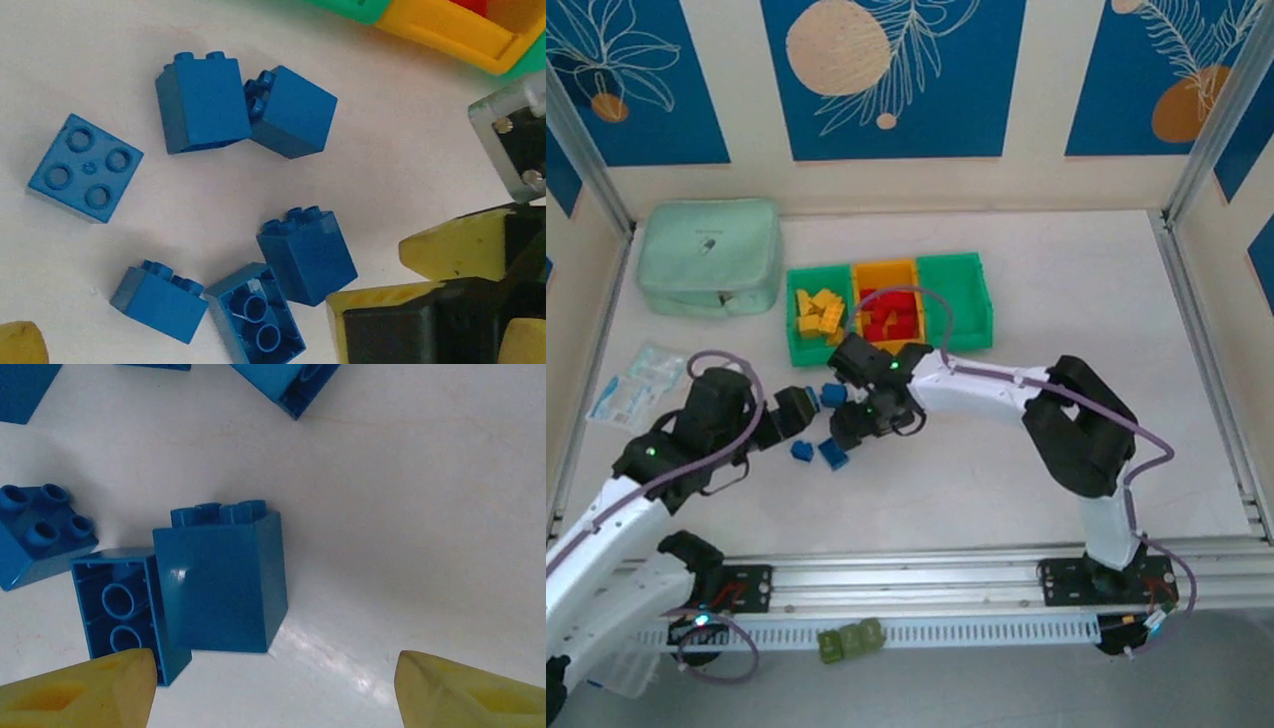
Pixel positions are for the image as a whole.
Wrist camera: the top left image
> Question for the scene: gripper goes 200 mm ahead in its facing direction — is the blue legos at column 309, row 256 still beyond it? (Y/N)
N
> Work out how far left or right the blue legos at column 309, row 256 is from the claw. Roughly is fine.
19 mm to the right
